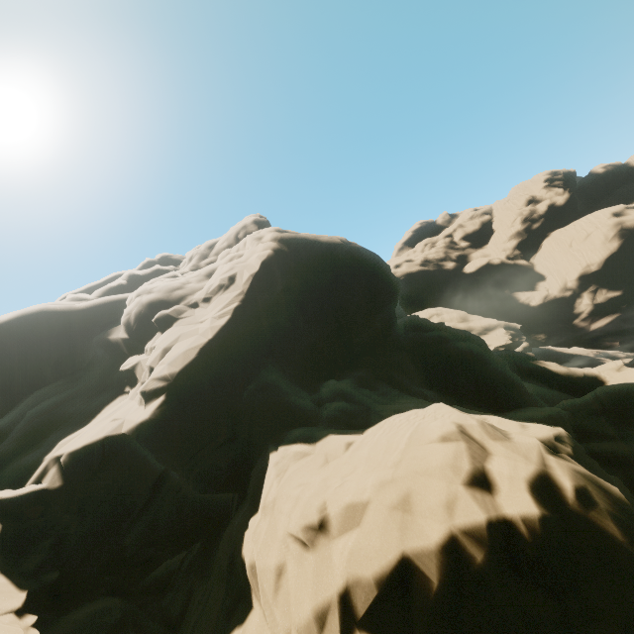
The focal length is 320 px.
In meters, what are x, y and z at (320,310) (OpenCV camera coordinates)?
(0.21, -0.40, 19.62)

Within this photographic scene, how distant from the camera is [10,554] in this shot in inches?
377

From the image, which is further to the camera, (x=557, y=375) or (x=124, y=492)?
(x=557, y=375)

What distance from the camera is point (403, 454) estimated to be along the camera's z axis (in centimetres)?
786

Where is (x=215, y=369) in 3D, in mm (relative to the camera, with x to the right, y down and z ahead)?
(-4512, 2311, 14086)

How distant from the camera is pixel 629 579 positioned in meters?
5.19

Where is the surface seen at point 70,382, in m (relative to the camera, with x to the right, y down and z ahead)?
(-15.31, 4.10, 19.72)

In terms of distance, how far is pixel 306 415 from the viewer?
12609 millimetres

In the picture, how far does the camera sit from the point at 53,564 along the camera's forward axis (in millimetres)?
9680

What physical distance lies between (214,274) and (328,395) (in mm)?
13698

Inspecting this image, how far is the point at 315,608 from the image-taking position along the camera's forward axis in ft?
18.2

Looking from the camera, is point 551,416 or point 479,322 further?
point 479,322

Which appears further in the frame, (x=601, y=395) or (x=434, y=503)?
(x=601, y=395)

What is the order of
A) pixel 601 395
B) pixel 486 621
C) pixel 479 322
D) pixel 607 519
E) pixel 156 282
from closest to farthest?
pixel 486 621 < pixel 607 519 < pixel 601 395 < pixel 156 282 < pixel 479 322

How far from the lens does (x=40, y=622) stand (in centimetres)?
822

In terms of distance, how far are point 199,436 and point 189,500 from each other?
2058 mm

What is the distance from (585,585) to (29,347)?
96.3 ft

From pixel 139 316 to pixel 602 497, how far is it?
2287 cm

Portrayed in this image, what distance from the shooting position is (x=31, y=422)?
15578mm

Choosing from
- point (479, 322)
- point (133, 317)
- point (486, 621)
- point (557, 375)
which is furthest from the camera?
point (479, 322)

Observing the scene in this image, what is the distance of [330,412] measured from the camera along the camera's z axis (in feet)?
39.9

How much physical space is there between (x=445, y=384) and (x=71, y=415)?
801 inches

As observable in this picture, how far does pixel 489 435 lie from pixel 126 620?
36.9ft
